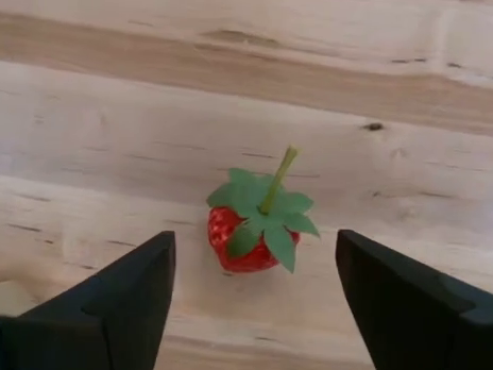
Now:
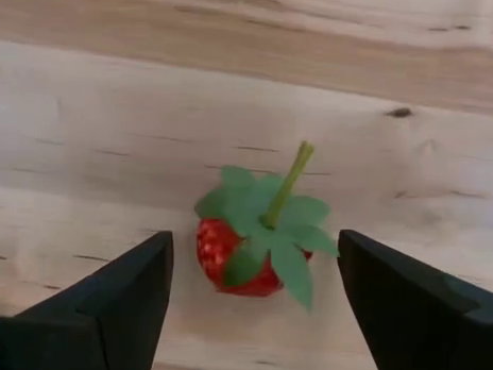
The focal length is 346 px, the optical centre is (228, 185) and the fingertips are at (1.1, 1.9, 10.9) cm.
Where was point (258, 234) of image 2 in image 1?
[255, 218]
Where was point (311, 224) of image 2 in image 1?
[298, 212]
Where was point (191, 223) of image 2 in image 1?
[204, 212]
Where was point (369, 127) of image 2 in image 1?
[348, 138]
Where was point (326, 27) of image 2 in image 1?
[312, 60]
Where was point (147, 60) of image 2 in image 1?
[172, 85]
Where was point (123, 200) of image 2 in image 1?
[150, 195]
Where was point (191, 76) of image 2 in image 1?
[207, 97]
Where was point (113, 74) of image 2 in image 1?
[146, 96]
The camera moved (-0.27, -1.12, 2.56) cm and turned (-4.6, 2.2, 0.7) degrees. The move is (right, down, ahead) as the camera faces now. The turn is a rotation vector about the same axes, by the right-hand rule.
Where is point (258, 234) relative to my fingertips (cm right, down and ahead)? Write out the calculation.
Same point in image 1: (255, 218)
Lens distortion: small
Corrected for the turn = (255, 218) rotated by (4.6, -2.2, -0.7) degrees = (242, 190)
Shift in y = 190 − 234 = -44 px
Pixels from centre = 190 − 185 = 5 px
Depth = (focal length × move down − pixels from centre × move ahead) / shift = (346 × (-1.12) − 5 × 2.56) / (-44) = (-387.52 − 12.8) / (-44) = -400.32 / (-44) = 9.1 cm
Right of the camera = (x − centre x) × depth / focal length = (258 − 228) × 9.1 / 346 = 0.8 cm
Down from the camera = (y − centre y) × depth / focal length = (234 − 185) × 9.1 / 346 = 1.3 cm
From the fingertips = (right, down, depth) − fingertips = (0.8, 1.3, 9.1) − (1.1, 1.9, 10.9) = (-0.3, -0.6, -1.8) cm
If I closed now, would that point be between the fingertips? maybe
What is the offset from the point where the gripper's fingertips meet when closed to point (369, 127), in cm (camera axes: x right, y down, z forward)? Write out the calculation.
Same point in image 1: (348, 138)
Lens distortion: small
Corrected for the turn = (348, 138) rotated by (4.6, -2.2, -0.7) degrees = (334, 109)
Shift in x = 334 − 369 = -35 px
Pixels from centre = 334 − 228 = 106 px
Depth = (focal length × move right − pixels from centre × move ahead) / shift = (346 × (-0.27) − 106 × 2.56) / (-35) = (-93.42 − 271.36) / (-35) = -364.78 / (-35) = 10.4 cm
Right of the camera = (x − centre x) × depth / focal length = (369 − 228) × 10.4 / 346 = 4.2 cm
Down from the camera = (y − centre y) × depth / focal length = (127 − 185) × 10.4 / 346 = -1.7 cm
From the fingertips = (right, down, depth) − fingertips = (4.2, -1.7, 10.4) − (1.1, 1.9, 10.9) = (3.1, -3.6, -0.5) cm
If I closed now, would that point be between the fingertips? no
